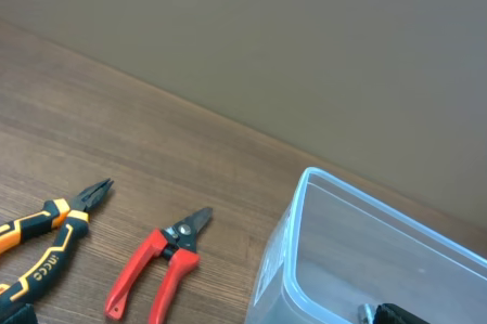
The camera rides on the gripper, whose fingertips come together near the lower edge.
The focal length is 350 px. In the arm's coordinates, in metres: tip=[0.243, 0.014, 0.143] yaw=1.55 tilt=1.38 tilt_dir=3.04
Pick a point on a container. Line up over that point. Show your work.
Container: at (353, 255)
Spot straight below the gripper: below the picture
Offset right in the picture ≈ 0.214 m
Offset up in the picture ≈ 0.200 m
Picture right, in the arm's axes = (cos(yaw), sin(yaw)) = (cos(1.55), sin(1.55)) = (0.021, 1.000)
Picture up, in the arm's axes = (-sin(yaw), cos(yaw)) = (-1.000, 0.021)
Move = offset right * picture right + offset up * picture up = 0.214 * (0.021, 1.000) + 0.200 * (-1.000, 0.021) = (-0.196, 0.218) m
Target = tip + move = (0.243, 0.014) + (-0.196, 0.218) = (0.047, 0.232) m
Distance to move = sqrt((-0.196)^2 + 0.218^2) = 0.293 m
Lined up already (within 0.02 m)? 0.293 >= 0.02, so no
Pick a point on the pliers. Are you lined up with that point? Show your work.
Pliers: at (63, 215)
Spot straight below the gripper: below the picture
Offset right in the picture ≈ -0.070 m
Offset up in the picture ≈ 0.163 m
Picture right, in the arm's axes = (cos(yaw), sin(yaw)) = (cos(1.55), sin(1.55)) = (0.021, 1.000)
Picture up, in the arm's axes = (-sin(yaw), cos(yaw)) = (-1.000, 0.021)
Move = offset right * picture right + offset up * picture up = -0.070 * (0.021, 1.000) + 0.163 * (-1.000, 0.021) = (-0.164, -0.067) m
Target = tip + move = (0.243, 0.014) + (-0.164, -0.067) = (0.079, -0.053) m
Distance to move = sqrt((-0.164)^2 + (-0.067)^2) = 0.177 m
Lined up (within 0.02 m)? 0.177 >= 0.02, so no
